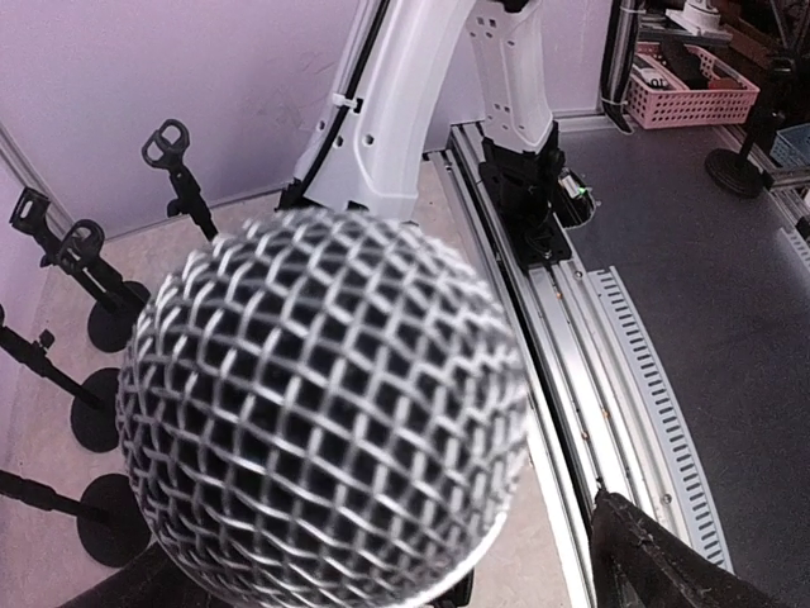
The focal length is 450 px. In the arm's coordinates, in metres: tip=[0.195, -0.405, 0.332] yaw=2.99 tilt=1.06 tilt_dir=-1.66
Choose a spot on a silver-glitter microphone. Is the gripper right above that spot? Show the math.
Silver-glitter microphone: pixel (322, 399)
Going straight down, the gripper lands at: (411, 526)
Gap right in the image ~ -0.004 m
Gap up in the image ~ 0.008 m
Image right, in the arm's axes = (cos(yaw), sin(yaw)) = (cos(2.99), sin(2.99)) = (-0.989, 0.151)
Image up, in the arm's axes = (-sin(yaw), cos(yaw)) = (-0.151, -0.989)
Move = gap right * image right + gap up * image up = -0.004 * (-0.989, 0.151) + 0.008 * (-0.151, -0.989) = (0.003, -0.009) m
Target = tip + move = (0.195, -0.405) + (0.003, -0.009) = (0.198, -0.414) m
Distance to move = sqrt(0.003**2 + (-0.009)**2) = 0.009 m
Lined up (within 0.02 m)? 0.009 < 0.02, so yes
